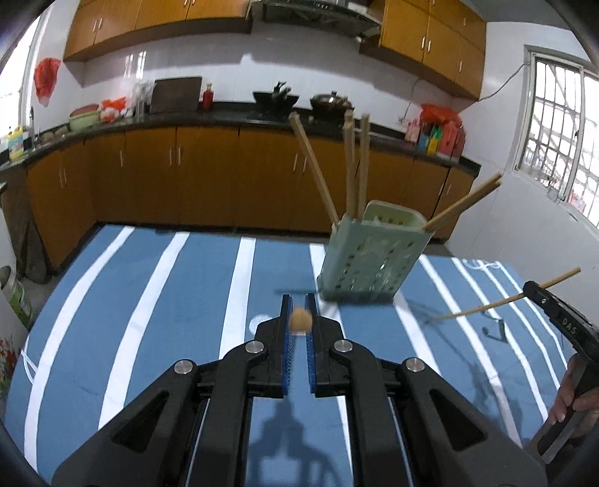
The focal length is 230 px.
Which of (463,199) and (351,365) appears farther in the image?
(463,199)

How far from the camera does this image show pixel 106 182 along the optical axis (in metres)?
1.15

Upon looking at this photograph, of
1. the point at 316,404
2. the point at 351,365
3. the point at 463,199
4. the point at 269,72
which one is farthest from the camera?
the point at 269,72

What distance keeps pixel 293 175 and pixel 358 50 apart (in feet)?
4.27

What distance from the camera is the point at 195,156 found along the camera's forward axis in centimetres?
120.9

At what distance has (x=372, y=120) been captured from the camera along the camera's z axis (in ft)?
5.75

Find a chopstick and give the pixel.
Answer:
[301,318]

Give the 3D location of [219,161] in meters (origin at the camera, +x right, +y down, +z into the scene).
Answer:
(-0.472, -0.485, 1.258)

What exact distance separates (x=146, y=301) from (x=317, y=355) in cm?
30.0

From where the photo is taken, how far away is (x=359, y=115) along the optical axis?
67.78 inches

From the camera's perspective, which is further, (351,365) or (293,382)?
(293,382)

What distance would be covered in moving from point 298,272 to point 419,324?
8.78 inches

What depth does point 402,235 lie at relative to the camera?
277 millimetres

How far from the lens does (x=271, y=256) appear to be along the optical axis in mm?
411

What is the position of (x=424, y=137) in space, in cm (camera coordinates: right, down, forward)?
(114.5, -96.3, 172.3)

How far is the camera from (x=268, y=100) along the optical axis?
127.7cm

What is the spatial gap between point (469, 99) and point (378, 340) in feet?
8.04

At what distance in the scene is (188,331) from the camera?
0.25 m
